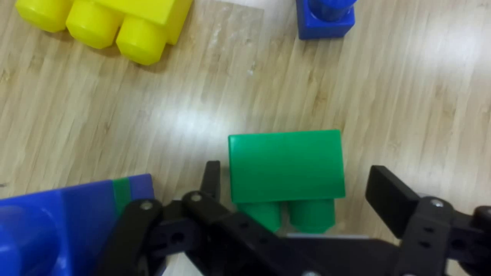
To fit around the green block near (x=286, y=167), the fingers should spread 2.4 inches.
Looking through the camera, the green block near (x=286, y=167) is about 5.9 inches away.
